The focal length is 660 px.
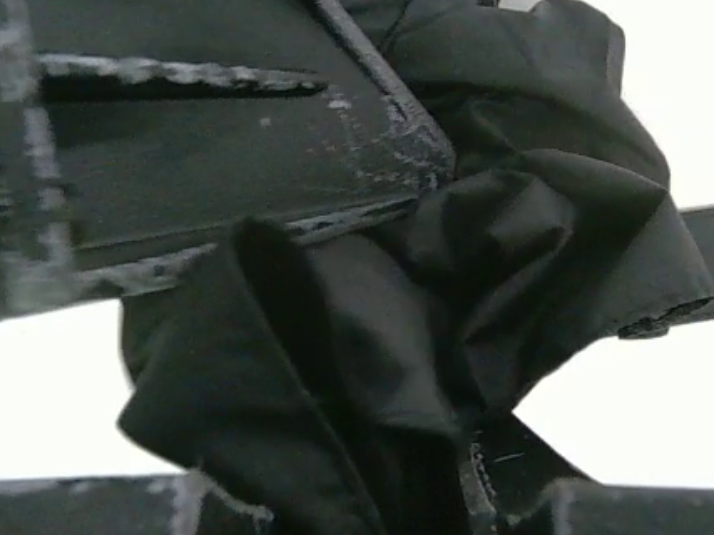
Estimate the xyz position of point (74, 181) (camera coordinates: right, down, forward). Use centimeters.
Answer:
(-3.8, -1.2, 9.0)

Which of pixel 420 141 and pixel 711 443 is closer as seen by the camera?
pixel 420 141

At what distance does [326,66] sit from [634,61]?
0.327 ft

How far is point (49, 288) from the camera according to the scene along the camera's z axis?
3.22 inches

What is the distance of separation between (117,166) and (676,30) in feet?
0.493

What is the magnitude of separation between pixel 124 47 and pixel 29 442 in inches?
5.50

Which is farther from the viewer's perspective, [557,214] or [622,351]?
[622,351]

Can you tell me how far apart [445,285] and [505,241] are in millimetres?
14

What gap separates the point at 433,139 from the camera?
137 millimetres

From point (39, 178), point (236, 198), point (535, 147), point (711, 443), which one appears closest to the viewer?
point (39, 178)

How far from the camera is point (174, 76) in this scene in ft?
0.318

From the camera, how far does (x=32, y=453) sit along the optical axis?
0.190 meters

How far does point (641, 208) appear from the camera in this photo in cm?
12.9

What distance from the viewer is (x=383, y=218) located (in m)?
0.127

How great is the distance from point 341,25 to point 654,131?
0.335 feet

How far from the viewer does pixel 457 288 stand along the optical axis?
0.126m

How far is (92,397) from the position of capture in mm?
187

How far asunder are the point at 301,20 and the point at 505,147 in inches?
2.06

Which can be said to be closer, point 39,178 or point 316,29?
point 39,178

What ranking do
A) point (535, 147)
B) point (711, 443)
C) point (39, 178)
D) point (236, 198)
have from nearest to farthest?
point (39, 178), point (236, 198), point (535, 147), point (711, 443)

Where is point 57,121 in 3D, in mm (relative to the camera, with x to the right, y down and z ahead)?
(-39, -19, 89)

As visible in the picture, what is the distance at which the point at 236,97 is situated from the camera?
0.106m

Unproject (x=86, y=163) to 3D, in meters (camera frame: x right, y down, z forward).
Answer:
(-0.036, -0.014, 0.091)
